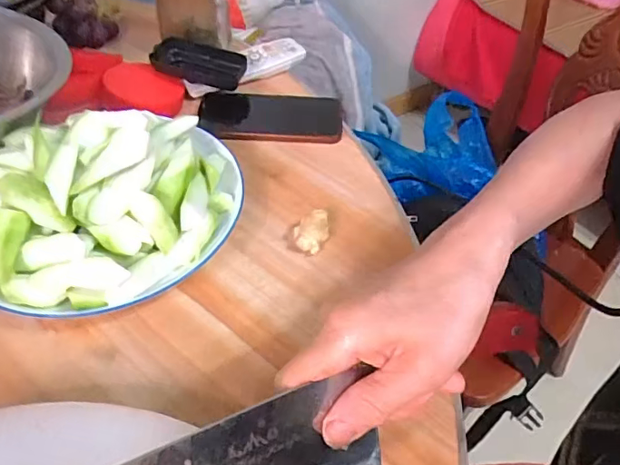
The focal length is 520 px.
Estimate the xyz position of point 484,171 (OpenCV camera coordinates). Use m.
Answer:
(0.288, -0.101, 0.849)

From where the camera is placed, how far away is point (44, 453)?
0.30 metres

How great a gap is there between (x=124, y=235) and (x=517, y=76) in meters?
0.84

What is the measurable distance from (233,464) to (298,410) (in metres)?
0.04

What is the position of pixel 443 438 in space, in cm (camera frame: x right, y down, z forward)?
(9.1, 14.1, 35.2)

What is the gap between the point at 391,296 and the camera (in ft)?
0.81

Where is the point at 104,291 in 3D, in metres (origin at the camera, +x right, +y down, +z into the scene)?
(-0.151, 0.043, 0.381)

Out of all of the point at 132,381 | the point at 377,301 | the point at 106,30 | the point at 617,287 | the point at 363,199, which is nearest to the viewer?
the point at 377,301

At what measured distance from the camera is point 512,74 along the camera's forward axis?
3.204 ft

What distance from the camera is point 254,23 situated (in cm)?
96.0

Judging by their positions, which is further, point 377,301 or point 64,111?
point 64,111

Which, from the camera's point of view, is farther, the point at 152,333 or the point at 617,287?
the point at 617,287

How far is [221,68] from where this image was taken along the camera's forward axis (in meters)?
0.61

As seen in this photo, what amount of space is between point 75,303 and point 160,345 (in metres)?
0.07

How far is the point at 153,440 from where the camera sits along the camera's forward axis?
12.35 inches

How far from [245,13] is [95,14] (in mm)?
357

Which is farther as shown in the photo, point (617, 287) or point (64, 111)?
point (617, 287)

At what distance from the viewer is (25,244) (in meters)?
0.39

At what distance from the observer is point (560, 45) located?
4.878ft

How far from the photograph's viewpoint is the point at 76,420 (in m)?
0.32

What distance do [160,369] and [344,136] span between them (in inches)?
12.52

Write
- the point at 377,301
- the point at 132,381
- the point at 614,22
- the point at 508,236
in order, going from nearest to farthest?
1. the point at 377,301
2. the point at 508,236
3. the point at 132,381
4. the point at 614,22

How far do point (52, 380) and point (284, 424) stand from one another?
208 millimetres
